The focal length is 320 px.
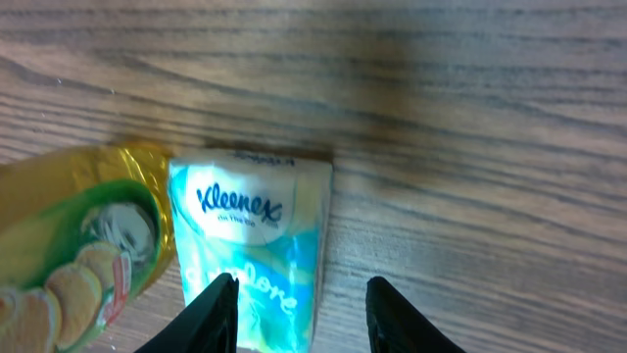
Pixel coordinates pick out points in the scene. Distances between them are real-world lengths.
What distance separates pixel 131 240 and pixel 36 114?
0.082 meters

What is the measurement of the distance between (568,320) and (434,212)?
0.227 feet

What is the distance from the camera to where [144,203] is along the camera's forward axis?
114 millimetres

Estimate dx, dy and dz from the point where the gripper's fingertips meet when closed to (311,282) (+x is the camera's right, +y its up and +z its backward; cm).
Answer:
(0.0, -0.2, -1.4)

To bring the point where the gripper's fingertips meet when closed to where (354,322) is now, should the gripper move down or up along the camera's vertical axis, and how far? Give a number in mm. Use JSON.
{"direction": "down", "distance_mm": 31}

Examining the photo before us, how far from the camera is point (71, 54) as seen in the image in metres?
0.124

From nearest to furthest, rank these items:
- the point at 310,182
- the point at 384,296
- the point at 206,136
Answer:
the point at 384,296
the point at 310,182
the point at 206,136

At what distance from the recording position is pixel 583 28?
3.57 inches

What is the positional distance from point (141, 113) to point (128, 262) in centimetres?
5.9

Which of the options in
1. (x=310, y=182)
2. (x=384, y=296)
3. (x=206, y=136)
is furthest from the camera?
(x=206, y=136)

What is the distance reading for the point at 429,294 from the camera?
0.427ft

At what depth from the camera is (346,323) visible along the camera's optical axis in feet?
0.470

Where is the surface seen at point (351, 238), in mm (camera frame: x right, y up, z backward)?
(16, -26, -128)

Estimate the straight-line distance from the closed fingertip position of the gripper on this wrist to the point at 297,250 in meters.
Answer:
0.014

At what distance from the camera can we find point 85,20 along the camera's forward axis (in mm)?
118

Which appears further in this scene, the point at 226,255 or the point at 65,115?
the point at 65,115

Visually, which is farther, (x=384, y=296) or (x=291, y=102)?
(x=291, y=102)

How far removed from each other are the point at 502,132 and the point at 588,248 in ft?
0.177

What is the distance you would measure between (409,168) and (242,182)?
5.9 centimetres

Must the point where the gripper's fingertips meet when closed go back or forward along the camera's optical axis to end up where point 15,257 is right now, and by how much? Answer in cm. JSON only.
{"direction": "back", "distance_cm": 1.8}

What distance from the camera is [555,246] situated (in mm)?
113

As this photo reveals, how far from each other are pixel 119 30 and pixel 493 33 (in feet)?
0.423

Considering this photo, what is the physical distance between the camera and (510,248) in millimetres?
117

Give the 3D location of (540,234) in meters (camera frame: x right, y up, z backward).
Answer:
(0.083, -0.021, -0.113)

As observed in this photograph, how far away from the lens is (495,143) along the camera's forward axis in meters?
0.106

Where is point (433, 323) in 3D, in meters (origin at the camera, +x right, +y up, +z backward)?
(0.052, -0.063, -0.135)
